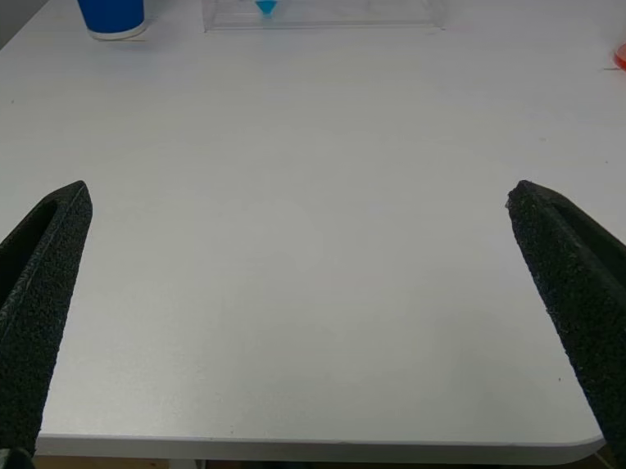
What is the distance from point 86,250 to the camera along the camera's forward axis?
290 millimetres

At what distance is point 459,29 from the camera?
541 millimetres

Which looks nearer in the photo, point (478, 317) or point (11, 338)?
point (11, 338)

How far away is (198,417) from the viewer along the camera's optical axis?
223 millimetres

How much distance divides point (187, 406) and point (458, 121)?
289mm

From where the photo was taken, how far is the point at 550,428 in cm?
22.8

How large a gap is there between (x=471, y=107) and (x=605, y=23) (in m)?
0.25

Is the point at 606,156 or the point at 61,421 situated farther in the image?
the point at 606,156

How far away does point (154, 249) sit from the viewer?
0.29 metres

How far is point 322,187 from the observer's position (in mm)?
341

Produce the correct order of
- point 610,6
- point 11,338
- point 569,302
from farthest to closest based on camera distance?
1. point 610,6
2. point 569,302
3. point 11,338

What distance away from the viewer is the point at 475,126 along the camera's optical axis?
0.40 metres

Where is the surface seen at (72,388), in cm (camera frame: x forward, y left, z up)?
(23.0, 10.8, -6.9)

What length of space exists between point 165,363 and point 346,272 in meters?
0.10

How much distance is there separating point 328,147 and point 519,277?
0.15m

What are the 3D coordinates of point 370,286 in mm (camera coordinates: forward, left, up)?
(281, -29, -27)

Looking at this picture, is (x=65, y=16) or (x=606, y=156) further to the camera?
(x=65, y=16)

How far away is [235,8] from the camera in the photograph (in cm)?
54.6

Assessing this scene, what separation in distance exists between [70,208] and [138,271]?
0.18 metres

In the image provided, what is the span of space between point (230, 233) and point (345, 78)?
0.21m

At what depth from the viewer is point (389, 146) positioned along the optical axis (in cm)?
37.8

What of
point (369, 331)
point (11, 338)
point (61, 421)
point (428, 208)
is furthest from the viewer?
point (428, 208)

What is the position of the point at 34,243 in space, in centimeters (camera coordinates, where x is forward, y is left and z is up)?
(9.4, 5.2, -0.2)
